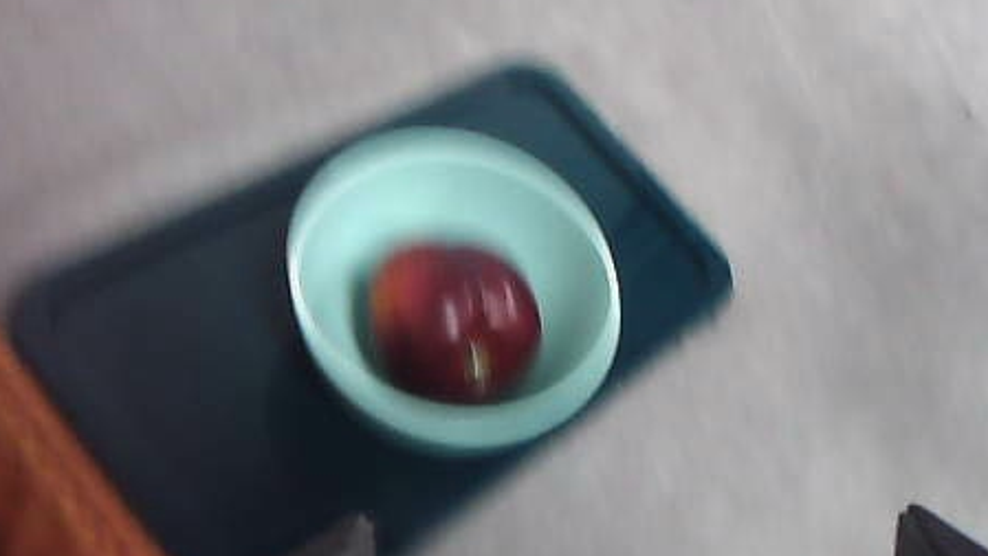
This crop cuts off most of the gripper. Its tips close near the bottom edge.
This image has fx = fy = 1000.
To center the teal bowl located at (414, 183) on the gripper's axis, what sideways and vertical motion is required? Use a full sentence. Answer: The in-plane displacement from the gripper axis to the teal bowl located at (414, 183) amounts to 9.2 centimetres to the left and 2.6 centimetres down.
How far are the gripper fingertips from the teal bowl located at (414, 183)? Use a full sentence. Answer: The teal bowl located at (414, 183) lies roughly 30.6 centimetres from the fingertips.
